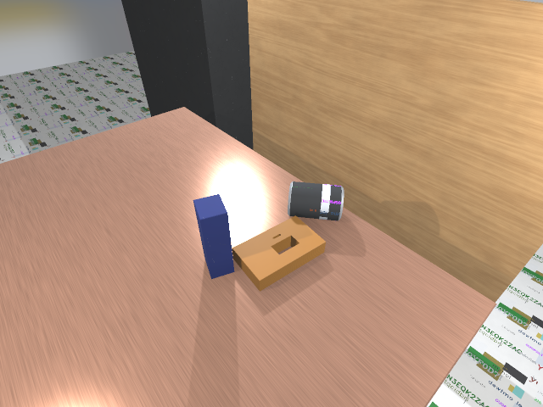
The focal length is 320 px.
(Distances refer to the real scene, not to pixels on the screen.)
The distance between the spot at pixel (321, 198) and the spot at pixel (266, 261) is 17.4 cm.
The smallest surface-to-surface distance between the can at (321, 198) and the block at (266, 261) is 0.7 cm.
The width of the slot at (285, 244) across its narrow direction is 2.5 cm.
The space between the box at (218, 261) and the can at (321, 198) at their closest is 14.7 cm.
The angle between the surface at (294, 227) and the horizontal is 0 degrees.
